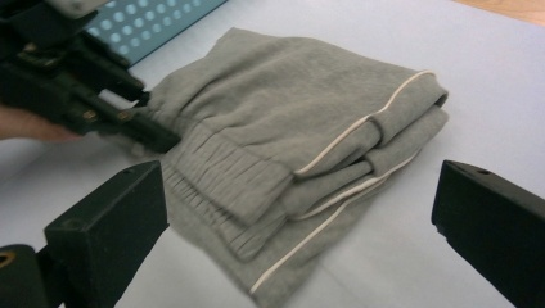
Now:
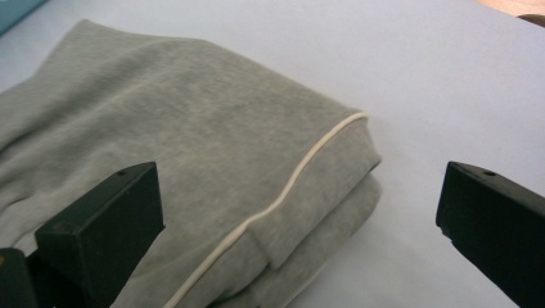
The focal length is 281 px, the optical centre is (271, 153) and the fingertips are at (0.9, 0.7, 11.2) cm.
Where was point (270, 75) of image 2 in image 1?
[364, 57]
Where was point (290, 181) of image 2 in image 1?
[392, 97]
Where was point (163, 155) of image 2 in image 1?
[295, 99]
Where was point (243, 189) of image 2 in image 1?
[353, 114]
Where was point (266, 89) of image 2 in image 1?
[363, 63]
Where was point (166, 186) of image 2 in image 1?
[303, 112]
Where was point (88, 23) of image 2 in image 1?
[236, 28]
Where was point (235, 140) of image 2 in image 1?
[344, 91]
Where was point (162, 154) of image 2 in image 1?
[294, 98]
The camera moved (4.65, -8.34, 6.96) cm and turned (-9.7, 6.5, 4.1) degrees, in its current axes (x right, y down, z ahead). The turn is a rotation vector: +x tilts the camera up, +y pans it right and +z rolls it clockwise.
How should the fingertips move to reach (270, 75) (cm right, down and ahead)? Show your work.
In image 1: (364, 57)
Lens distortion: small
With the camera's turn undone = (364, 57) rotated by (9.7, -6.5, -4.1) degrees = (326, -2)
Disparity in y = -2 - 75 = -77 px
Pixels from centre = -2 - 153 = -155 px
Depth = (focal length * move down - pixels from centre * move ahead) / disparity = (281 * (-8.34) - (-155) * 6.96) / (-77) = (-2343.54 - (-1078.8)) / (-77) = -1264.74 / (-77) = 16.4 cm
Right of the camera = (x - centre x) * depth / focal length = (270 - 271) * 16.4 / 281 = -0.1 cm
Down from the camera = (y - centre y) * depth / focal length = (75 - 153) * 16.4 / 281 = -4.6 cm
Offset = (right, down, depth) - fingertips = (-0.1, -4.6, 16.4) - (0.9, 0.7, 11.2) = (-1.0, -5.3, 5.2) cm
Is that point where the fingertips would close? no
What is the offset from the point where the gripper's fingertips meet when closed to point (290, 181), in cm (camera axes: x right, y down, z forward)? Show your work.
In image 1: (392, 97)
Lens distortion: small
With the camera's turn undone = (392, 97) rotated by (9.7, -6.5, -4.1) degrees = (355, 41)
Disparity in y = 41 - 181 = -140 px
Pixels from centre = 41 - 153 = -112 px
Depth = (focal length * move down - pixels from centre * move ahead) / disparity = (281 * (-8.34) - (-112) * 6.96) / (-140) = (-2343.54 - (-779.52)) / (-140) = -1564.02 / (-140) = 11.2 cm
Right of the camera = (x - centre x) * depth / focal length = (290 - 271) * 11.2 / 281 = 0.8 cm
Down from the camera = (y - centre y) * depth / focal length = (181 - 153) * 11.2 / 281 = 1.1 cm
Offset = (right, down, depth) - fingertips = (0.8, 1.1, 11.2) - (0.9, 0.7, 11.2) = (-0.1, 0.4, 0.0) cm
Is that point where the fingertips would close? yes
